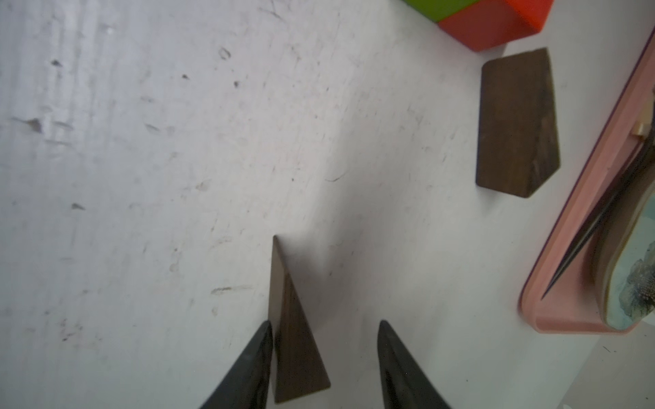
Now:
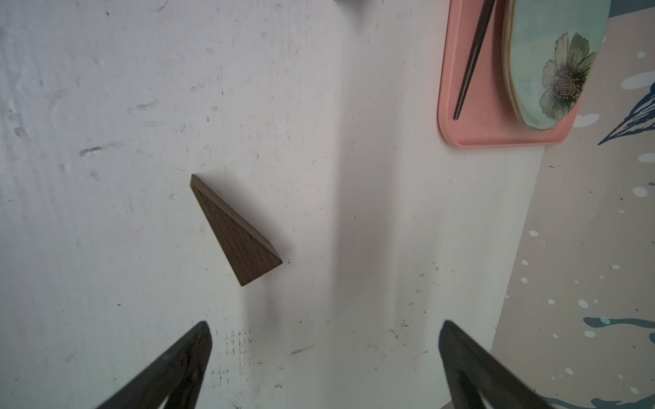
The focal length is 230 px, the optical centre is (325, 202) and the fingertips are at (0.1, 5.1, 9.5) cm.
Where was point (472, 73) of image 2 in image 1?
[572, 260]
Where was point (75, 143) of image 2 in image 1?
[212, 281]
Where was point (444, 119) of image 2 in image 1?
[531, 298]
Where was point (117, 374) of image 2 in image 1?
out of view
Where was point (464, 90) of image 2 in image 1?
[557, 275]
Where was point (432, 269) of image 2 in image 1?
out of view
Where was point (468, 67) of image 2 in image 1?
[569, 253]
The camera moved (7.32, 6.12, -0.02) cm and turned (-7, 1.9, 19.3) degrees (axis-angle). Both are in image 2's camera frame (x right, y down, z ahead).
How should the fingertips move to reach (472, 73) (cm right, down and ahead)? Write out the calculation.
In image 1: (572, 260)
Lens distortion: small
Corrected for the turn = (572, 260) rotated by (7, -1.9, -19.3) degrees = (556, 150)
Disparity in x = 556 - 472 = 84 px
Pixels from centre = 556 - 325 = 231 px
Depth = (focal length · move right - pixels from centre · move ahead) / disparity = (230 · 7.32 - 231 · (-0.02)) / 84 = (1683.6 - (-4.62)) / 84 = 1688.22 / 84 = 20.1 cm
Right of the camera ≈ 12.9 cm
Down from the camera ≈ -10.6 cm
Offset = (right, down, depth) - fingertips = (12.9, -10.6, 20.1) - (0.1, 5.1, 9.5) = (12.8, -15.7, 10.6) cm
Would the fingertips close on that exact spot? no
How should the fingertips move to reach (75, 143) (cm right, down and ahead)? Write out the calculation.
In image 1: (212, 281)
Lens distortion: small
Corrected for the turn = (212, 281) rotated by (7, -1.9, -19.3) degrees = (235, 285)
Disparity in x = 235 - 75 = 160 px
Pixels from centre = 235 - 325 = -90 px
Depth = (focal length · move right - pixels from centre · move ahead) / disparity = (230 · 7.32 - (-90) · (-0.02)) / 160 = (1683.6 - 1.8) / 160 = 1681.8 / 160 = 10.5 cm
Right of the camera ≈ -11.5 cm
Down from the camera ≈ -2.5 cm
Offset = (right, down, depth) - fingertips = (-11.5, -2.5, 10.5) - (0.1, 5.1, 9.5) = (-11.6, -7.6, 1.0) cm
Would the fingertips close on that exact spot? no
